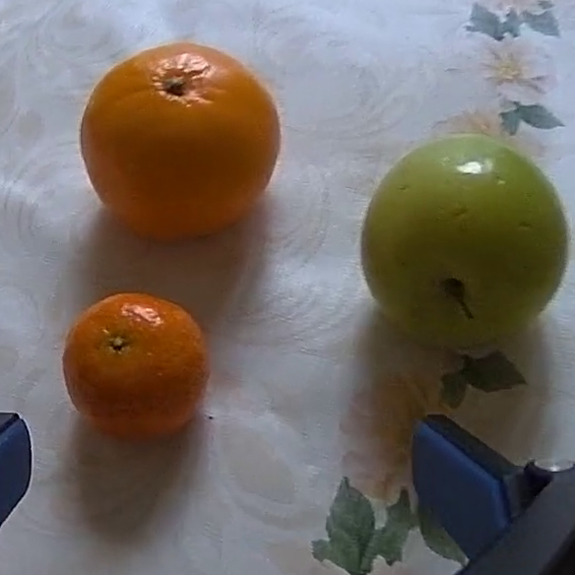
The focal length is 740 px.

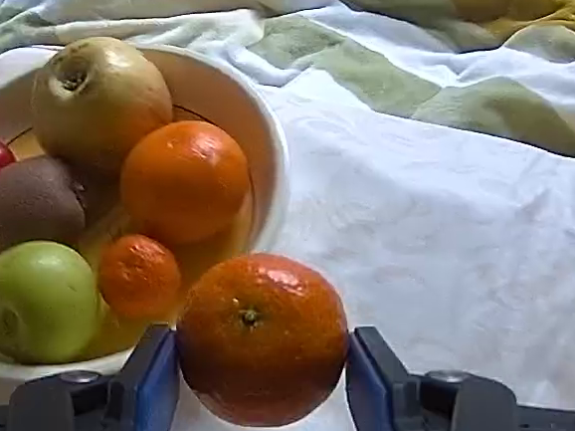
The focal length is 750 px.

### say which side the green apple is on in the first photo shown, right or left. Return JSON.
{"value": "right"}

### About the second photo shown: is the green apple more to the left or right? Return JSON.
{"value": "left"}

